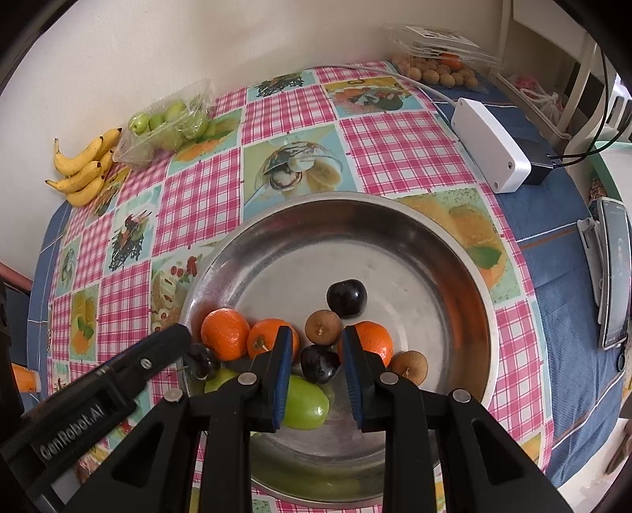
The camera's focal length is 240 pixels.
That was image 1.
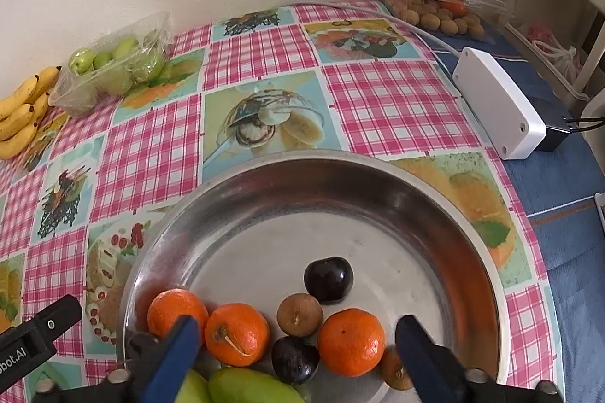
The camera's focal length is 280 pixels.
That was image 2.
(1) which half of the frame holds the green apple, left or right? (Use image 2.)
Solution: left
